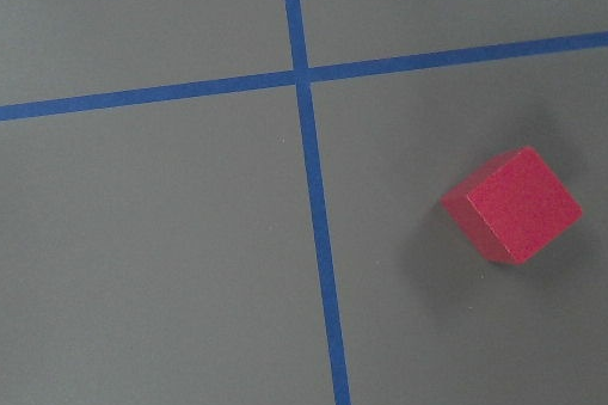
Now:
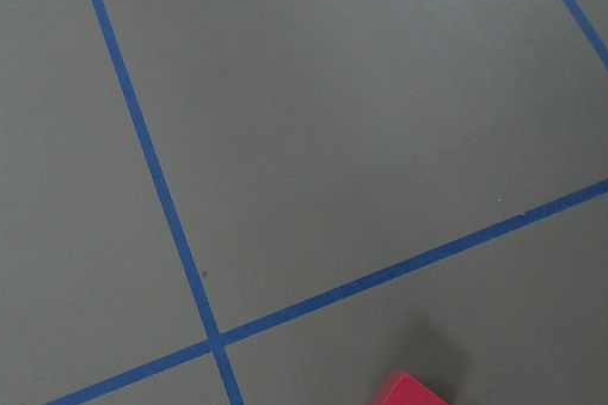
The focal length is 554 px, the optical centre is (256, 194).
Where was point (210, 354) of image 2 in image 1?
[293, 86]
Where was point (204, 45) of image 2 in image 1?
out of view
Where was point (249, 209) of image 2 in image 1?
out of view
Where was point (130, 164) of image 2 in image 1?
out of view
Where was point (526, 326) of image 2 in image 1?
out of view
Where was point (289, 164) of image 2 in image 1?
out of view
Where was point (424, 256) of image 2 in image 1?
[568, 38]
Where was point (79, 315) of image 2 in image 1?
[148, 7]
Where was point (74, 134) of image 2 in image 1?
out of view
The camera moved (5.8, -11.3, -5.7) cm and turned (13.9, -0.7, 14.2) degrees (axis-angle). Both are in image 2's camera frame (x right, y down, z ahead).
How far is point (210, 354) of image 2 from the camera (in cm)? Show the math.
In image 1: (293, 86)
Lens distortion: small
Corrected for the turn = (293, 86) rotated by (-13.9, 0.7, -14.2) degrees = (288, 214)
Shift in y = 214 - 354 = -140 px
Pixels from centre = 214 - 194 = 20 px
Depth = (focal length × move down - pixels from centre × move ahead) / shift = (554 × (-11.3) - 20 × (-5.7)) / (-140) = (-6260.2 - (-114)) / (-140) = -6146.2 / (-140) = 43.9 cm
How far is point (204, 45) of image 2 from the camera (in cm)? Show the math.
In image 1: out of view, so can't triangulate
Depth by eye ≈ 51.6 cm
